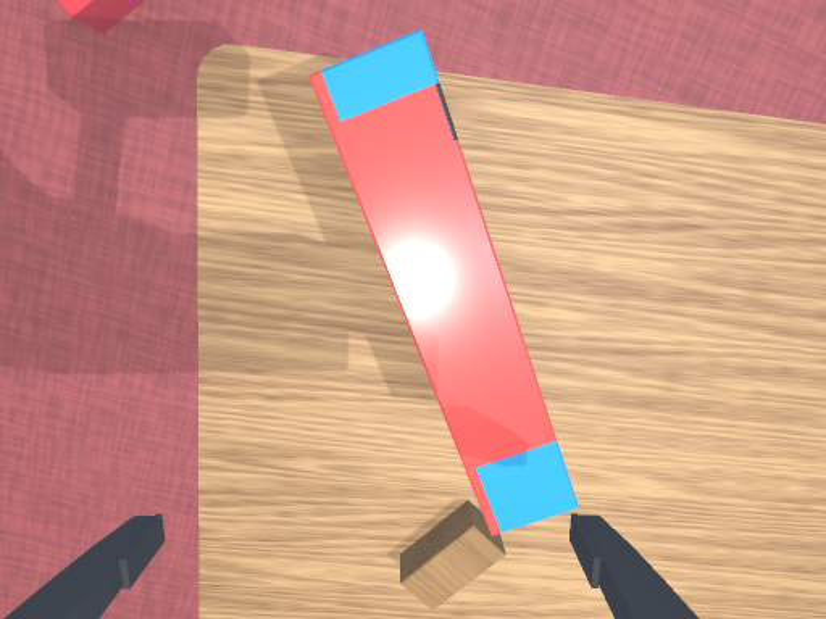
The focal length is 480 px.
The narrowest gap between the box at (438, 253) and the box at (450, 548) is 6.0 centimeters.
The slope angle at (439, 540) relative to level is 89 deg.
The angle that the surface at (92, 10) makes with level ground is 89 deg.
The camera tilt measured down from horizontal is 74 deg.
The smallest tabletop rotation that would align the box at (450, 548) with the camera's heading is 51 deg.
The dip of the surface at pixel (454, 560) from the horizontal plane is 0 deg.
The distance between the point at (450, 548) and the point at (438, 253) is 18.7 centimeters.
